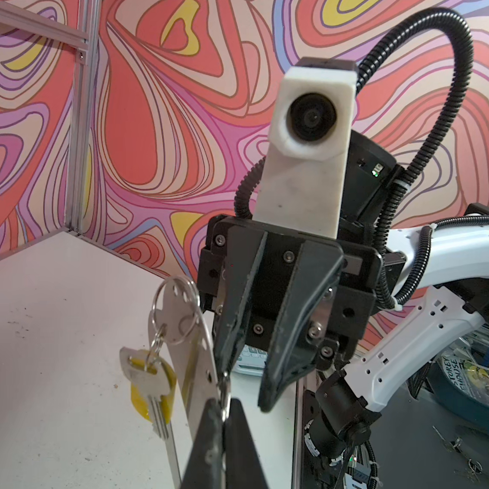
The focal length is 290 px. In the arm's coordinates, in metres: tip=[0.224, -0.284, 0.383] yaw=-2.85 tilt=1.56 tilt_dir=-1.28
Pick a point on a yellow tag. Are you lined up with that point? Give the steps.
Yellow tag: at (168, 402)
Going straight down, the gripper lands: below the picture
Error right in the picture ≈ -0.013 m
Error up in the picture ≈ 0.034 m
Picture right, in the arm's axes = (cos(yaw), sin(yaw)) = (cos(-2.85), sin(-2.85)) = (-0.958, -0.287)
Picture up, in the arm's axes = (-sin(yaw), cos(yaw)) = (0.287, -0.958)
Move = error right * picture right + error up * picture up = -0.013 * (-0.958, -0.287) + 0.034 * (0.287, -0.958) = (0.022, -0.029) m
Goal = tip + move = (0.224, -0.284) + (0.022, -0.029) = (0.246, -0.313) m
Distance to move = sqrt(0.022^2 + (-0.029)^2) = 0.036 m
Lined up (within 0.02 m)? 0.036 >= 0.02, so no
